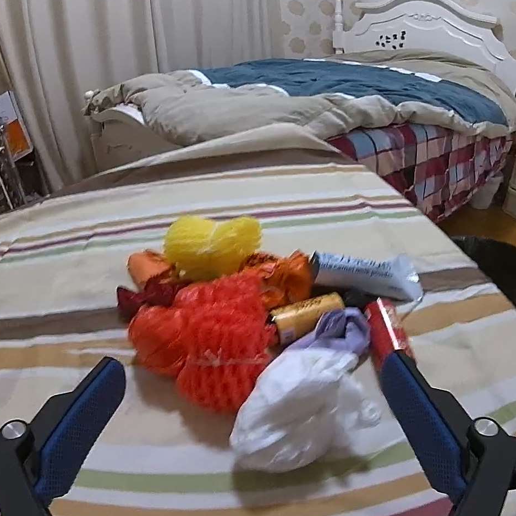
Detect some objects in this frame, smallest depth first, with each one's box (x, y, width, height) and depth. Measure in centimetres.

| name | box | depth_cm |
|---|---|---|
| white plastic bag | [230, 349, 151, 123] | 13.7 |
| red battery | [365, 298, 50, 73] | 19.6 |
| purple cloth | [288, 308, 82, 48] | 20.4 |
| gold battery | [270, 293, 75, 53] | 21.1 |
| orange wrapper | [241, 251, 72, 60] | 23.4 |
| crumpled toothpaste tube | [310, 252, 113, 49] | 23.8 |

